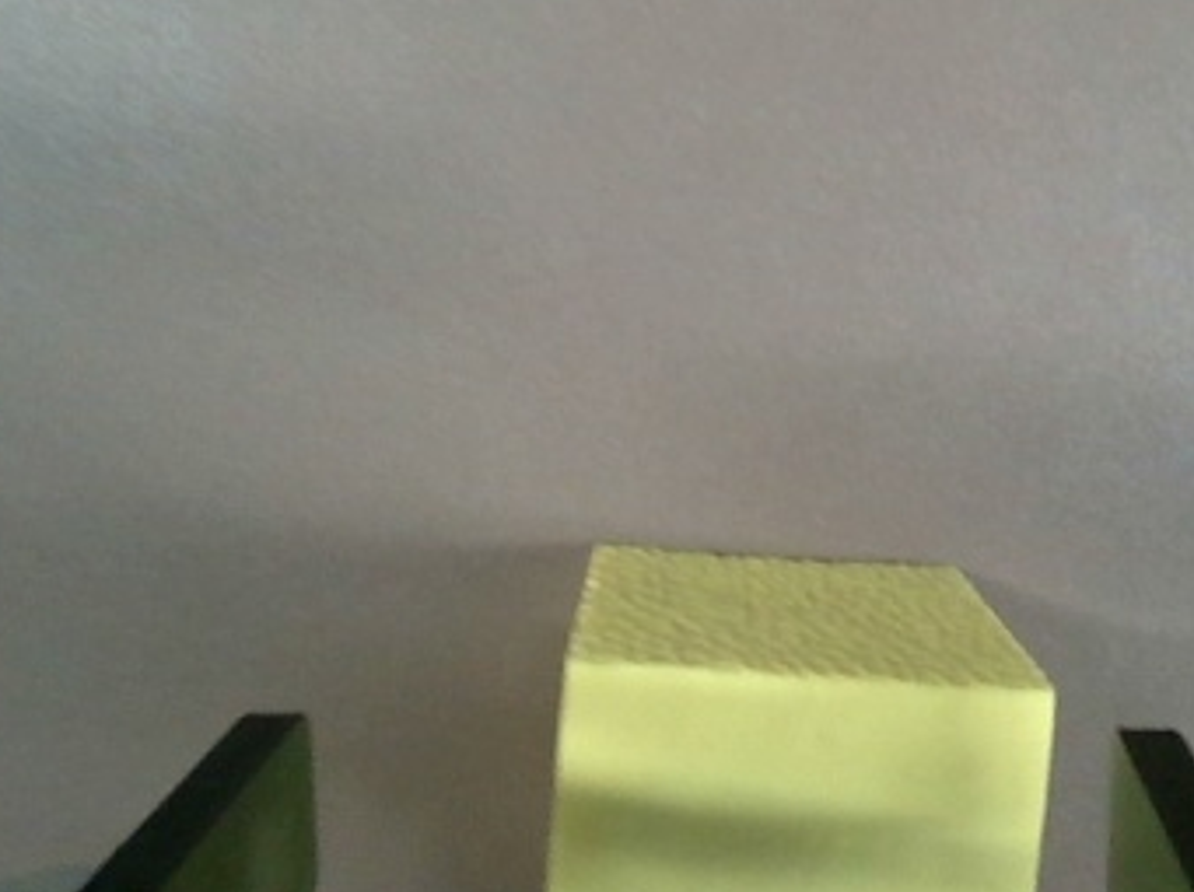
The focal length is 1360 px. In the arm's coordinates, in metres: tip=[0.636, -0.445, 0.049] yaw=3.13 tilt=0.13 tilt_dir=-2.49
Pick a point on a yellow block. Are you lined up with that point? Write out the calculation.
Yellow block: at (807, 743)
Where the gripper would land: (713, 797)
Gap right in the image ~ 0.011 m
Gap up in the image ~ 0.007 m
Image right, in the arm's axes = (cos(yaw), sin(yaw)) = (cos(3.13), sin(3.13)) = (-1.000, 0.012)
Image up, in the arm's axes = (-sin(yaw), cos(yaw)) = (-0.012, -1.000)
Move = gap right * image right + gap up * image up = 0.011 * (-1.000, 0.012) + 0.007 * (-0.012, -1.000) = (-0.011, -0.007) m
Target = tip + move = (0.636, -0.445) + (-0.011, -0.007) = (0.625, -0.452) m
Length of the move = sqrt((-0.011)**2 + (-0.007)**2) = 0.013 m
Lined up (within 0.02 m)? 0.013 < 0.02, so yes
